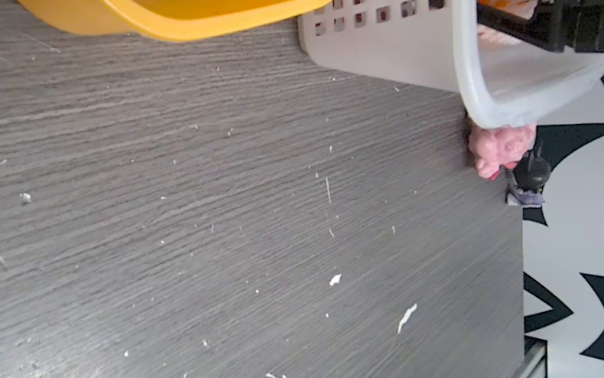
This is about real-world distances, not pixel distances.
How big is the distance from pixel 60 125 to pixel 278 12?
0.09 m

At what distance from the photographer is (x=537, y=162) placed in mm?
607

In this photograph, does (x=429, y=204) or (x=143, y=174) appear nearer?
(x=143, y=174)

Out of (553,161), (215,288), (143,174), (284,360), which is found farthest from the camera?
(553,161)

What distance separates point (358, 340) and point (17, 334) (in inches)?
10.17

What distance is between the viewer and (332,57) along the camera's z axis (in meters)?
0.30

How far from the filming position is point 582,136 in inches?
27.22

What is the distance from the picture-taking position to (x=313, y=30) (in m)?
0.30

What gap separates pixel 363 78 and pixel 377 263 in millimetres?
124

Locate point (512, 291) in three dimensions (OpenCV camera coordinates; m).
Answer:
(0.216, 0.107, 0.656)

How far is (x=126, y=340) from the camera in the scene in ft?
0.71

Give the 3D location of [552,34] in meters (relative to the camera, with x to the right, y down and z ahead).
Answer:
(0.115, -0.071, 0.298)

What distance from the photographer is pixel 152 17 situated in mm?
143

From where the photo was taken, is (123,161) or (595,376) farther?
(595,376)

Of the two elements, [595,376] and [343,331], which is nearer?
[343,331]

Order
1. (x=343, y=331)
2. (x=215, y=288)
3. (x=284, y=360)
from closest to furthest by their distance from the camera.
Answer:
(x=215, y=288) → (x=284, y=360) → (x=343, y=331)

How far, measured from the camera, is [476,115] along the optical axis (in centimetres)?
24.6

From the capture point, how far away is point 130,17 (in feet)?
0.45

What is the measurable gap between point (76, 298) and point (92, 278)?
1.0cm

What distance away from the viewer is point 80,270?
195 millimetres

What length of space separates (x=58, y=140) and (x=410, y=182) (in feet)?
1.01

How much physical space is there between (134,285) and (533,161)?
0.49 meters

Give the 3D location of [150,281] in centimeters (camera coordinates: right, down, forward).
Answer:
(-7.0, 4.0, 22.6)
